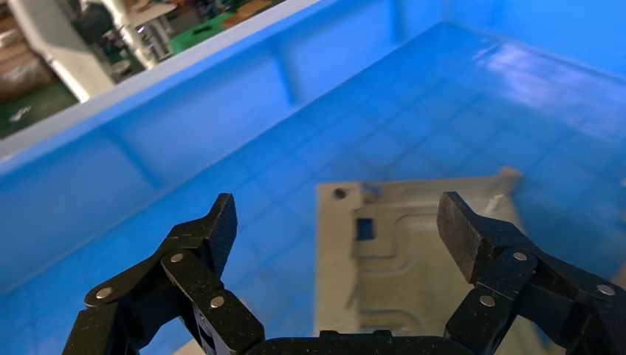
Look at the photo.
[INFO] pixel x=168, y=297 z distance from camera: 10.4 centimeters.
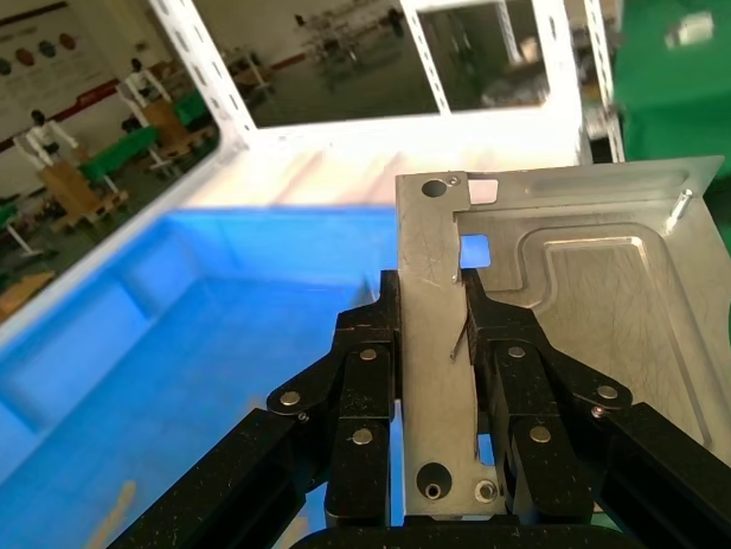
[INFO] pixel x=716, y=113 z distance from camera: 112.0 centimeters.
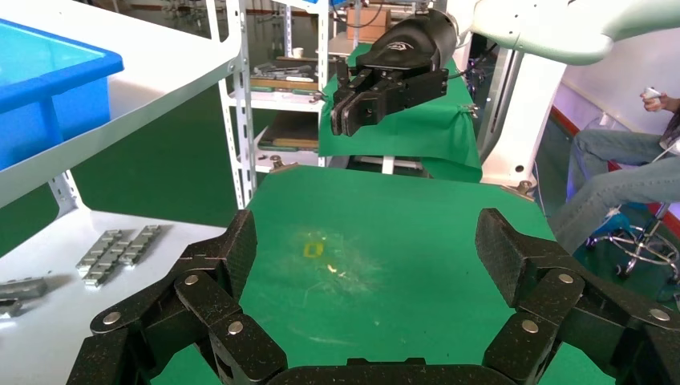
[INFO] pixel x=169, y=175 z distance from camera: 228.9 centimeters.
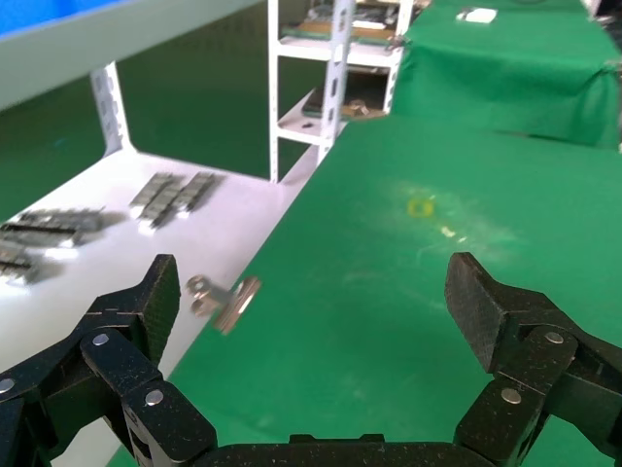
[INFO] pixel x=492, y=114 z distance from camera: 133.7 centimeters.
